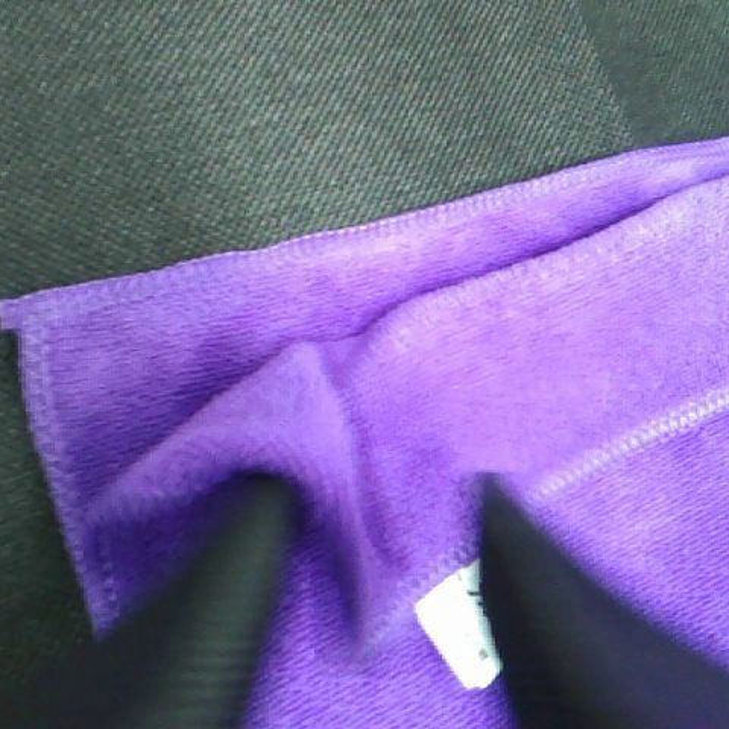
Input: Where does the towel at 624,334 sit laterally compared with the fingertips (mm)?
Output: 67 mm to the right.
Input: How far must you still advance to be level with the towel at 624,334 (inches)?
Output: Estimated 3.1 in.
